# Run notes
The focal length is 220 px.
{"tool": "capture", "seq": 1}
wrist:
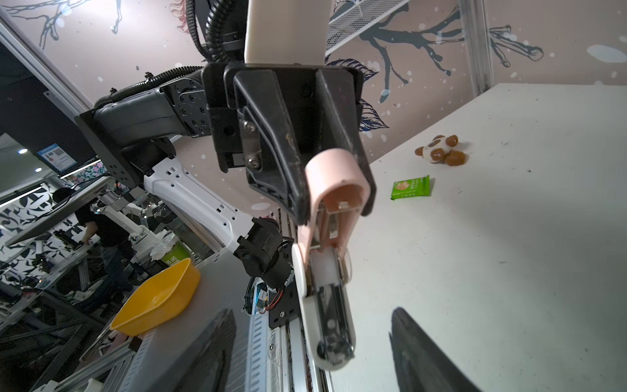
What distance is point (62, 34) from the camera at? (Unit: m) 0.51 m from the camera.
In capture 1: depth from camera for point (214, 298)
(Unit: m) About 0.58 m from the camera.
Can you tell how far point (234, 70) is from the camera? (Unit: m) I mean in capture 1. 0.11 m or so.
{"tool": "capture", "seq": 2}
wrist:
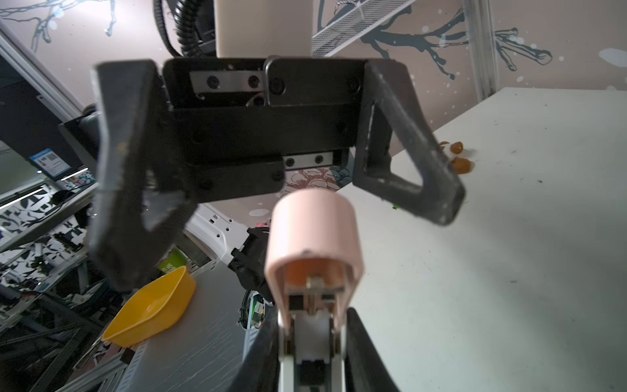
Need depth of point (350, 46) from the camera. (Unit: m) Estimated at 0.60 m.
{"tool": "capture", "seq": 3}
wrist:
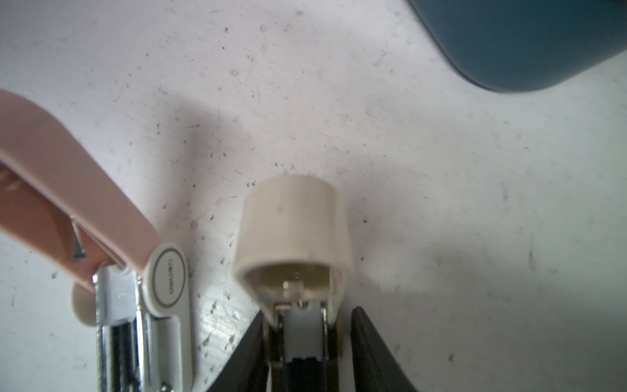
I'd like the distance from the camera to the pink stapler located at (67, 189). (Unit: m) I'd say 0.05 m.
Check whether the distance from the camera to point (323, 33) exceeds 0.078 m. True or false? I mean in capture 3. True.
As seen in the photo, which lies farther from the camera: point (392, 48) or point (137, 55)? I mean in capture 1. Point (392, 48) is the farther one.
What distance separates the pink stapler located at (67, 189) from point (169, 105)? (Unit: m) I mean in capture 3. I'd say 0.07 m.
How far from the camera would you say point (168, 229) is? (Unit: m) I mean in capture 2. 0.08 m from the camera.
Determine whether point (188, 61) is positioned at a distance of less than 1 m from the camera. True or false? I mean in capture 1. True.
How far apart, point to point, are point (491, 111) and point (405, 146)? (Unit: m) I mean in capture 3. It's about 0.05 m.
